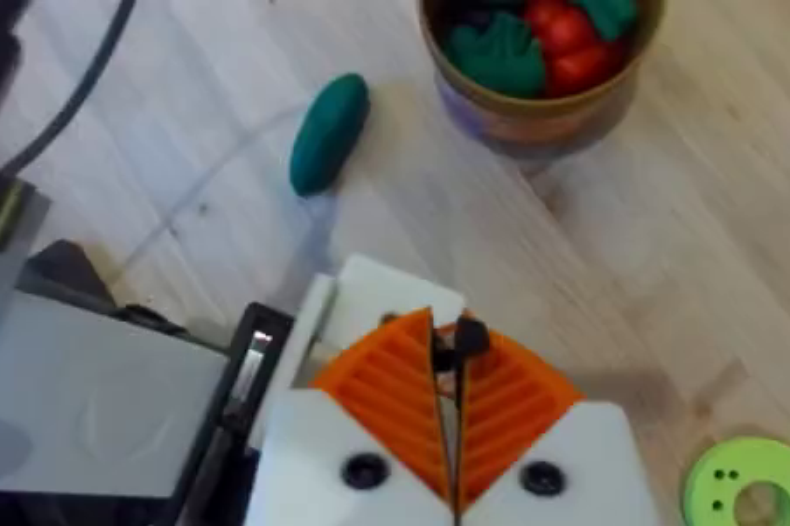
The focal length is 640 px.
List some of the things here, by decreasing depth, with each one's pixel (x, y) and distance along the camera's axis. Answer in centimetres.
- dark green oval object: [331, 128]; 42.3 cm
- red toy vegetable: [577, 58]; 39.3 cm
- brown bowl: [514, 126]; 39.1 cm
- green toy vegetable: [505, 58]; 38.8 cm

